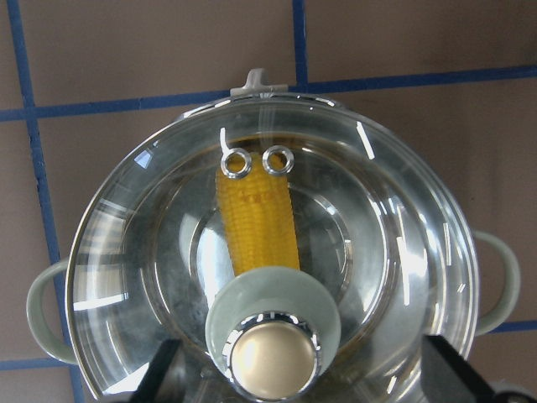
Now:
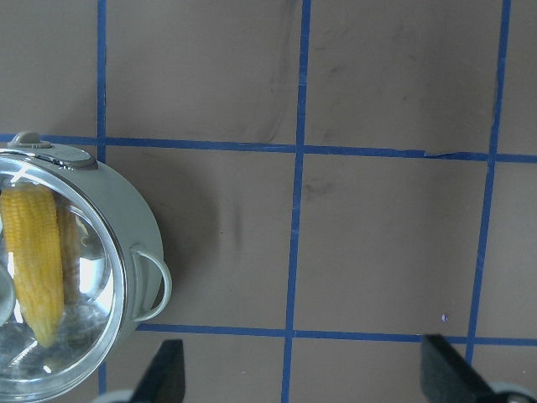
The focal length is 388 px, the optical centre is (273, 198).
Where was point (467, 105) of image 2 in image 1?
out of view
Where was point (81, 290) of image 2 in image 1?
hidden
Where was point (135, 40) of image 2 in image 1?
out of view
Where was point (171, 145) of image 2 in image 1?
[401, 84]
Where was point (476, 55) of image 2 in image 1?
out of view
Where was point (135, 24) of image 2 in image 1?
out of view
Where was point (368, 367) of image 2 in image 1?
out of view
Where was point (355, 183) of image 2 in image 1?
out of view
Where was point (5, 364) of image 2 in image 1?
out of view
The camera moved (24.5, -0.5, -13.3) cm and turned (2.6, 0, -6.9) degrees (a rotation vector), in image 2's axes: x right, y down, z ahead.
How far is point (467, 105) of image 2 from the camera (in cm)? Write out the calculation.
Match in image 1: out of view, so can't triangulate
Depth by eye: about 46.5 cm
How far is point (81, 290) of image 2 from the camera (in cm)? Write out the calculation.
Match in image 1: hidden, so can't triangulate
Depth by eye: about 43.5 cm
